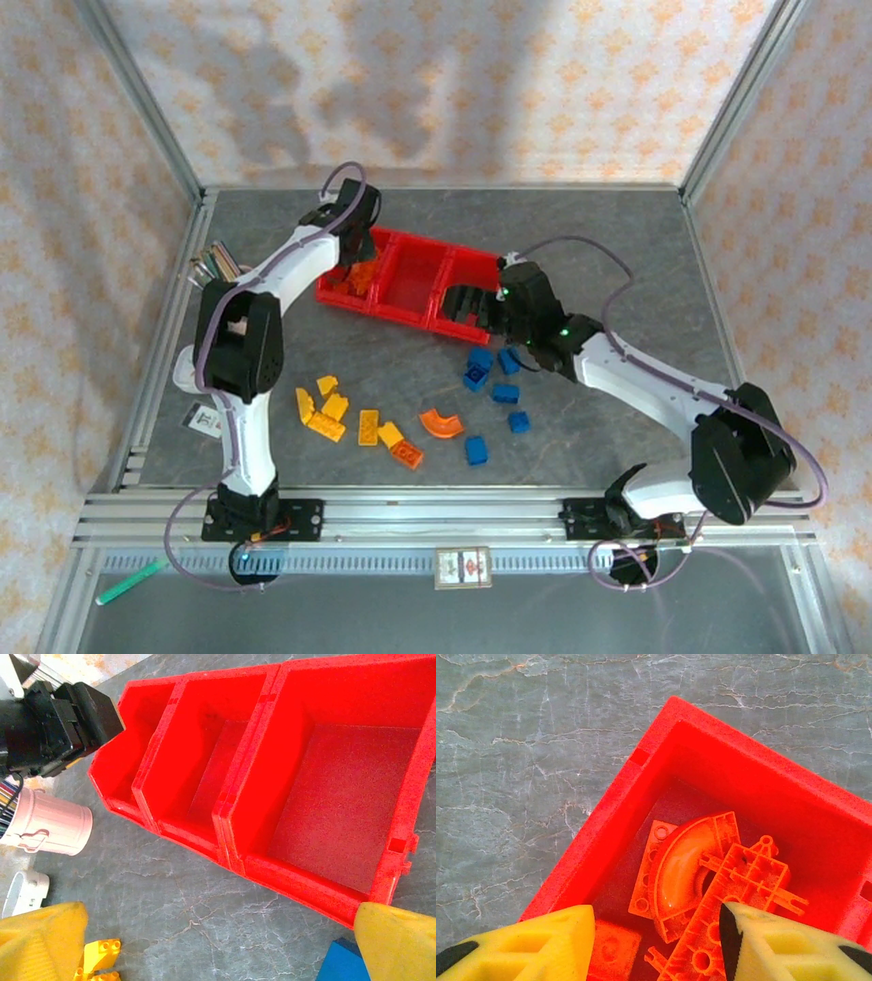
Question: Relative to the gripper, where exactly is the blue brick seen at x=344, y=964: left/right, above/below, ahead/behind? (Unit: centimeters) Tell me briefly.
Answer: 8.2 centimetres right, 9.4 centimetres down and 4.6 centimetres forward, gripper frame.

Question: To get the tool pointing straight at the yellow brick seen at x=98, y=954, which way do I go and by how much? (Unit: centimeters) Tell me briefly.
Answer: 14.7 centimetres left and 21.7 centimetres down in the tool frame.

Question: Along the approach direction, how far must the gripper still advance to reach the yellow brick seen at x=98, y=954? (Unit: centimeters) Tell me briefly.
Answer: 14.4 centimetres from the fingertips.

